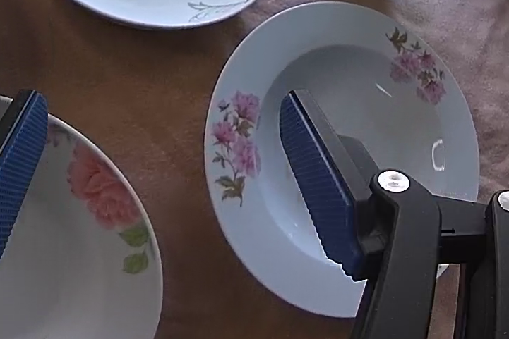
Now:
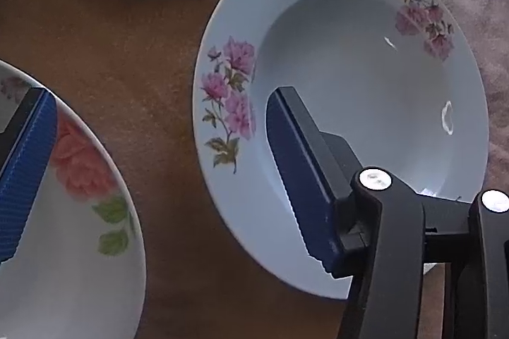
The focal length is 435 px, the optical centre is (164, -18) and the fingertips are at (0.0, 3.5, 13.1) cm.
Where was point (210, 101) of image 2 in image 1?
[219, 145]
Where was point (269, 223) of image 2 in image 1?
[271, 249]
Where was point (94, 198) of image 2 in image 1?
[119, 225]
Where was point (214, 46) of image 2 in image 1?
[224, 98]
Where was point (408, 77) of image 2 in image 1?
[400, 121]
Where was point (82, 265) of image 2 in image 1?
[108, 282]
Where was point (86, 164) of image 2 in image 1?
[113, 197]
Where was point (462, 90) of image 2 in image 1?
[454, 131]
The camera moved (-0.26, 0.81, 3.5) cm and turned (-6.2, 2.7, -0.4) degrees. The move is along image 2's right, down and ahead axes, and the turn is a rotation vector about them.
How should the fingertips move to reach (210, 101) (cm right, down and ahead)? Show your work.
Match in image 1: (219, 145)
Lens distortion: too large to triangulate
Depth ≈ 18.8 cm
Right of the camera ≈ 2.0 cm
Down from the camera ≈ 5.3 cm
From the fingertips = (right, down, depth) - fingertips = (2.0, 5.3, 18.8) - (0.0, 3.5, 13.1) = (2.0, 1.8, 5.7) cm
Between the fingers? no
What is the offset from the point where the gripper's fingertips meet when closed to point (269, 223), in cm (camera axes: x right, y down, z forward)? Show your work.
Match in image 1: (271, 249)
Lens distortion: too large to triangulate
Depth ≈ 17.0 cm
Right of the camera ≈ 4.7 cm
Down from the camera ≈ 10.9 cm
From the fingertips = (right, down, depth) - fingertips = (4.7, 10.9, 17.0) - (0.0, 3.5, 13.1) = (4.7, 7.4, 3.9) cm
Between the fingers? no
